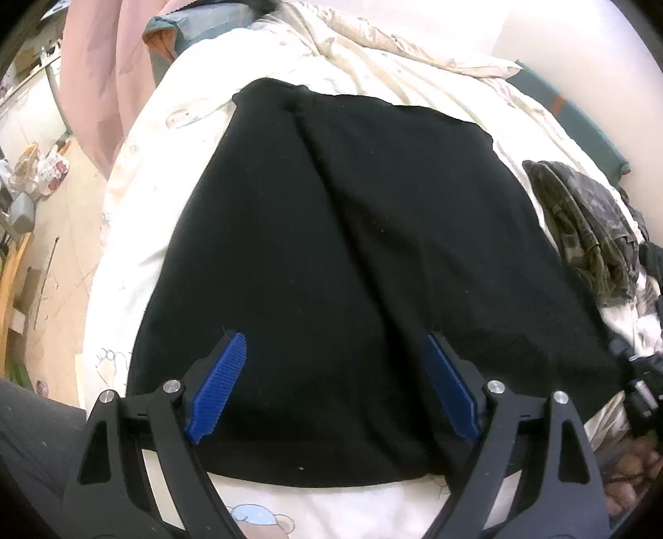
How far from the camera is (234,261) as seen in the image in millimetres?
193

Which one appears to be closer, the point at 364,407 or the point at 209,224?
the point at 364,407

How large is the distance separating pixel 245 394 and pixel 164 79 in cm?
46.4

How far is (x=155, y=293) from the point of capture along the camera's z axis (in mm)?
168

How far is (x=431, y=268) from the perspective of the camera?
0.212 meters

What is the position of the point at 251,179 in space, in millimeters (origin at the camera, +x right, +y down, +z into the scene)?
(-80, -86, 233)

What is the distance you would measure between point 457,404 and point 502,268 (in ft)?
0.717

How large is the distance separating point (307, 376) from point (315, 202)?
153 mm

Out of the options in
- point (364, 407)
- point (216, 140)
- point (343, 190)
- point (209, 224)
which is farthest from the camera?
point (216, 140)

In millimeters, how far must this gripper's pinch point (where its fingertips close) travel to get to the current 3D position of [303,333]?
55

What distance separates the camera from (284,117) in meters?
0.289

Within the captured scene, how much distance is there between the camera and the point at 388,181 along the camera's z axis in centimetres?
25.3

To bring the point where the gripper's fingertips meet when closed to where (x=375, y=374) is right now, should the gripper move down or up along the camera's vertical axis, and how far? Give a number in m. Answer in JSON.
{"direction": "down", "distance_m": 0.045}

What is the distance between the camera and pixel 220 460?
0.429 ft

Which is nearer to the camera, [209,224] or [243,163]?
[209,224]

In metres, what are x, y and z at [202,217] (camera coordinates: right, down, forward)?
(-0.117, -0.044, 0.204)

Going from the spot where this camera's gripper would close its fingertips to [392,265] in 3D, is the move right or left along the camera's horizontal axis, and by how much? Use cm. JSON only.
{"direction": "right", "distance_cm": 5.0}

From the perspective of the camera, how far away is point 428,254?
8.59 inches

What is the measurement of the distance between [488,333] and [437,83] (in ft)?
2.306

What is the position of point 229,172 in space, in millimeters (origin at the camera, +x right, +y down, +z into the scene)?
(-106, -96, 233)

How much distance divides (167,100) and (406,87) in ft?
1.695

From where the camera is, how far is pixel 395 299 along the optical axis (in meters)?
0.198

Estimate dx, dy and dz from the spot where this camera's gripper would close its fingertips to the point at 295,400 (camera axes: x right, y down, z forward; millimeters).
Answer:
(-26, 58, 27)

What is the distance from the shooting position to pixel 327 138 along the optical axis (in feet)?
0.896

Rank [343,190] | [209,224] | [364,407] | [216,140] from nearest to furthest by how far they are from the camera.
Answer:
[364,407]
[209,224]
[343,190]
[216,140]

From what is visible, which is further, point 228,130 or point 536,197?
point 536,197

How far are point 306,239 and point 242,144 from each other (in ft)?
0.482
